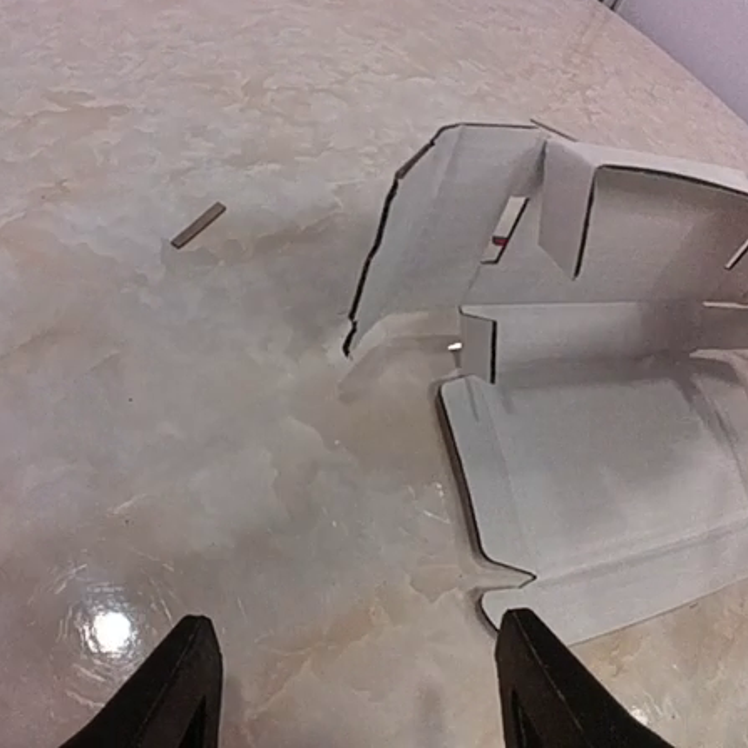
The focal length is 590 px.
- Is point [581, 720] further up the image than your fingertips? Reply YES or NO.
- NO
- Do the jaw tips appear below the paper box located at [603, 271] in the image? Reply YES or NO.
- YES
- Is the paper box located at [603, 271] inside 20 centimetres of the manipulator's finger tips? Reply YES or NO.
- YES
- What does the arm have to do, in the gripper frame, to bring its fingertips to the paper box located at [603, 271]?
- right: 8.8 centimetres / up: 2.6 centimetres / forward: 12.2 centimetres
